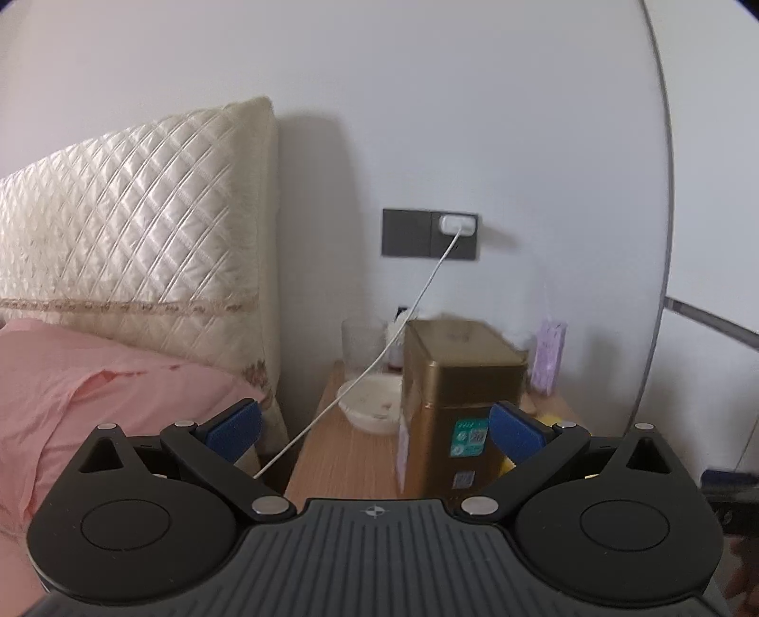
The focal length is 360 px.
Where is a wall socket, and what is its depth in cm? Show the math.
Pixel: (409, 232)
Endpoints: (428, 257), (431, 211)
Span in the image = sqrt((431 - 428)^2 + (257 - 211)^2) = 46 px
True span ≈ 8.1 cm
Distance from the camera = focal length * true span / span in the image = 360 * 8.1 / 46 = 63.4 cm
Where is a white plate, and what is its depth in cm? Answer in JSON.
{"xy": [373, 414], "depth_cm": 47.2}
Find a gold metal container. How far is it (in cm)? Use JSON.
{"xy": [459, 367], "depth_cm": 21.4}
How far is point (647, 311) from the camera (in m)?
0.635
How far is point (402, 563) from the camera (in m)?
0.046
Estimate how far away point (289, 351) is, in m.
0.666
